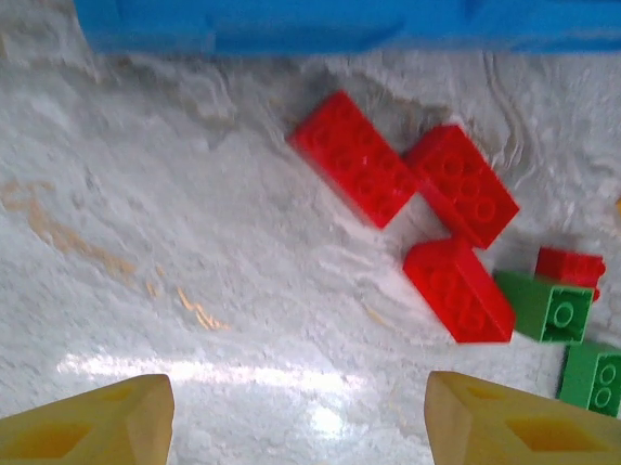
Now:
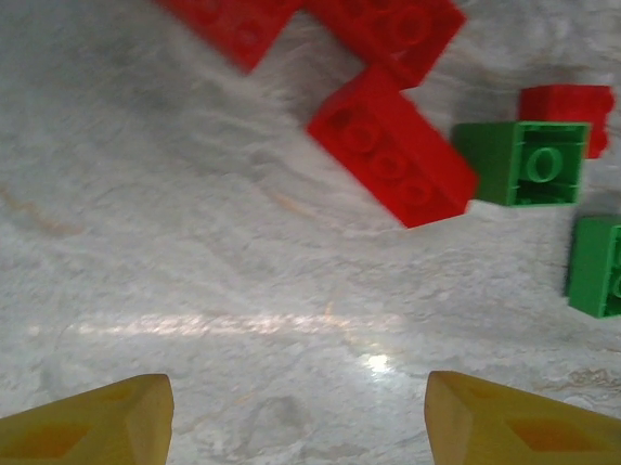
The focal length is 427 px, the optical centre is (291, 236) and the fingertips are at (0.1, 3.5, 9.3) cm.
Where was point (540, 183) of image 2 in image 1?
[561, 327]
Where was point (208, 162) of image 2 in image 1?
[328, 282]
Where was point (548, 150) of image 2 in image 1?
[567, 305]
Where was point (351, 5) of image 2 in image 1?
[450, 192]
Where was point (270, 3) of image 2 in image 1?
[400, 186]
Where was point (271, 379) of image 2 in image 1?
[340, 452]
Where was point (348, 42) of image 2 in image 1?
[439, 212]
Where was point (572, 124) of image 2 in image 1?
[584, 289]
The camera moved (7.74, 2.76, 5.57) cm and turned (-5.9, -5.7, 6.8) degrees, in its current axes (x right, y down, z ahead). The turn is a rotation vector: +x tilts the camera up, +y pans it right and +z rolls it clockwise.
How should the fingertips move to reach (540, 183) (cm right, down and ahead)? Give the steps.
Match in image 1: (561, 327)
Lens distortion: small
Without the rotation = (561, 327) rotated by (5.9, 5.7, -6.8) degrees = (627, 250)
Shift in x = 627 − 540 = 87 px
Pixels from centre = 627 − 291 = 336 px
Depth = (focal length × move right − pixels from centre × move ahead) ÷ shift = (427 × 7.74 − 336 × 5.57) ÷ 87 = (3304.98 − 1871.52) ÷ 87 = 1433.46 ÷ 87 = 16.5 cm
Right of the camera ≈ 9.8 cm
Down from the camera ≈ -2.1 cm
Offset = (right, down, depth) − fingertips = (9.8, -2.1, 16.5) − (0.1, 3.5, 9.3) = (9.7, -5.6, 7.2) cm
Between the fingers? no
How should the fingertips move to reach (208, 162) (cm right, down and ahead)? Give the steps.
Match in image 1: (328, 282)
Lens distortion: small
Without the rotation = (328, 282) rotated by (5.9, 5.7, -6.8) degrees = (374, 231)
Shift in x = 374 − 208 = 166 px
Pixels from centre = 374 − 291 = 83 px
Depth = (focal length × move right − pixels from centre × move ahead) ÷ shift = (427 × 7.74 − 83 × 5.57) ÷ 166 = (3304.98 − 462.31) ÷ 166 = 2842.67 ÷ 166 = 17.1 cm
Right of the camera = (x − centre x) × depth ÷ focal length = (208 − 291) × 17.1 ÷ 427 = -3.3 cm
Down from the camera = (y − centre y) × depth ÷ focal length = (162 − 236) × 17.1 ÷ 427 = -3.0 cm
Offset = (right, down, depth) − fingertips = (-3.3, -3.0, 17.1) − (0.1, 3.5, 9.3) = (-3.4, -6.5, 7.8) cm
Between the fingers? no
